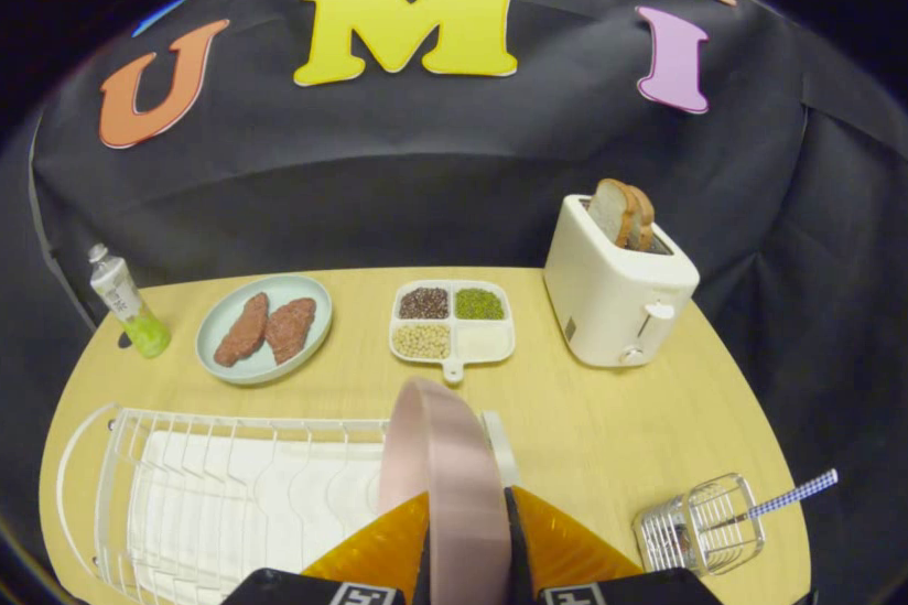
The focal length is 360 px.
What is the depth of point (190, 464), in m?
0.291
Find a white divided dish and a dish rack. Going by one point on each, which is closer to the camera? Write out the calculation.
White divided dish: at (478, 336), depth ~ 47.3 cm
Dish rack: at (233, 496), depth ~ 28.0 cm
Depths: 28.0 < 47.3
Closer to the camera: dish rack
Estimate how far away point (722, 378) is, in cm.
46.6
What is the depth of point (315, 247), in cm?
59.4
